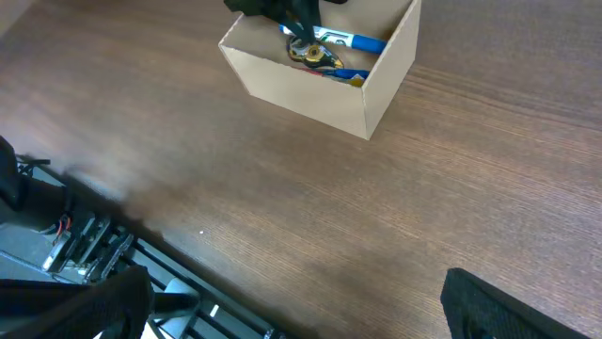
From where the picture was taken, the point at 472,250 is about 30 centimeters away.
The distance between the lens and the point at 87,138 is 51 centimeters.
Measured from the camera, the point at 195,247 is 38 centimeters away.
The depth of the point at 524,74 is 36 centimeters.
